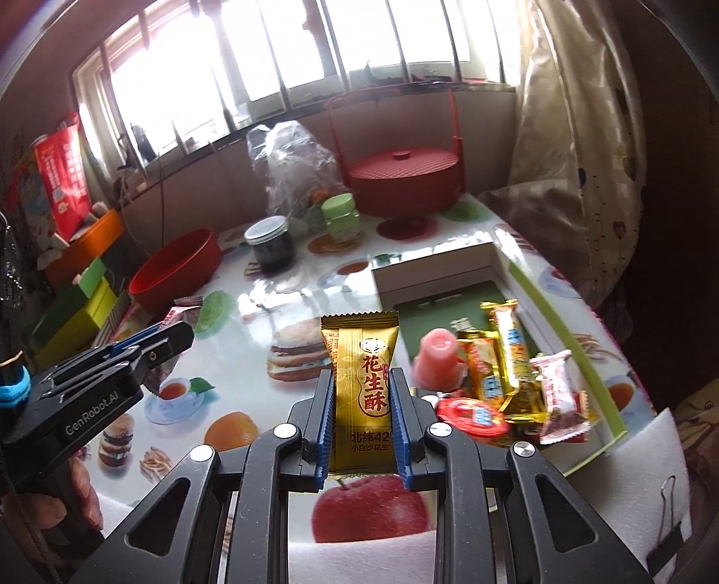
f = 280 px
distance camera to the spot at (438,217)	425mm.
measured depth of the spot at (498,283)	280mm.
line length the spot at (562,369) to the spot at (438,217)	333mm.
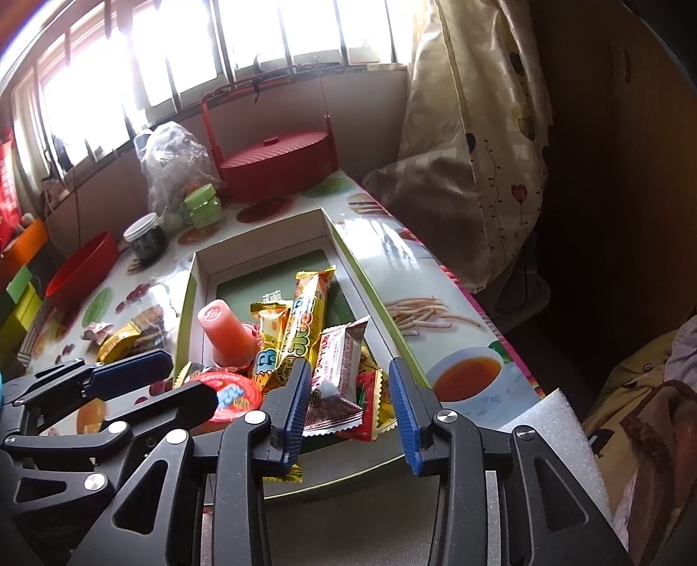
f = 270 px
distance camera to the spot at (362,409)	111mm.
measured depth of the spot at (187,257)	330mm.
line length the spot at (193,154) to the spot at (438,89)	566mm.
